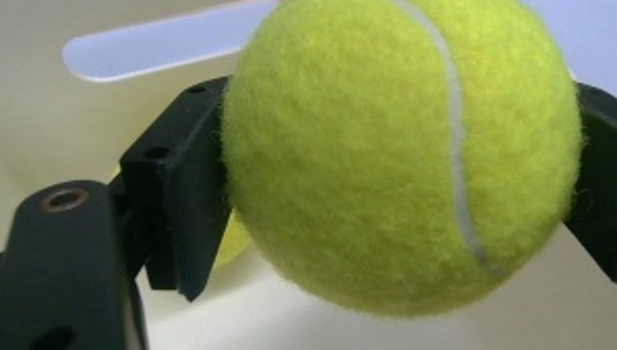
Question: Let me know the depth of the yellow tennis ball near (402, 131).
Options: 0.103 m | 0.150 m | 0.071 m | 0.049 m
Answer: 0.071 m

Question: Depth check: is the surface at (388, 222) in front of the bin near (15, 34) from the camera's point of view?
Options: No | Yes
Answer: Yes

Question: What's the depth to the surface at (280, 295)?
Options: 0.430 m | 0.223 m
Answer: 0.223 m

Question: Which is farther from the spot the photo was taken from, the surface at (241, 268) or the surface at (353, 67)?
Options: the surface at (241, 268) | the surface at (353, 67)
Answer: the surface at (241, 268)

Question: Could you estimate how far the surface at (522, 220) is from the camera?
Options: 0.076 m | 0.021 m | 0.011 m | 0.040 m
Answer: 0.076 m

Question: What's the distance from my viewpoint to the surface at (392, 129)?
Options: 0.256 m | 0.135 m | 0.071 m | 0.037 m
Answer: 0.071 m

Question: Checking: how far is the surface at (454, 81) from my camera right now?
Options: 0.149 m | 0.032 m | 0.069 m | 0.321 m
Answer: 0.069 m

Question: Estimate the distance that separates the yellow tennis ball near (402, 131) and the bin near (15, 34).
Options: 0.046 m | 0.138 m | 0.080 m | 0.027 m
Answer: 0.138 m

